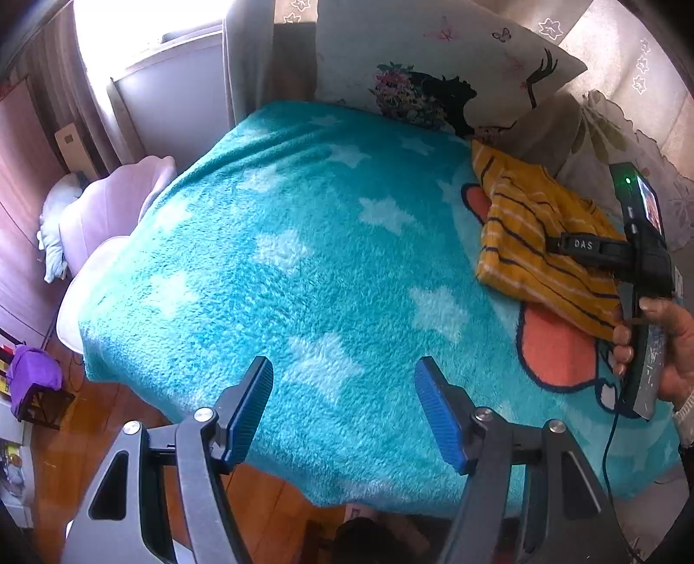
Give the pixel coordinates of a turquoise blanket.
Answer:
column 304, row 260
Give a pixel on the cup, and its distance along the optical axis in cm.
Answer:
I'd need a view that shows the cup, and this one doesn't.
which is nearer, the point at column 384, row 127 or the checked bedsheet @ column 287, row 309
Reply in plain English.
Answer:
I don't see any checked bedsheet in this image.
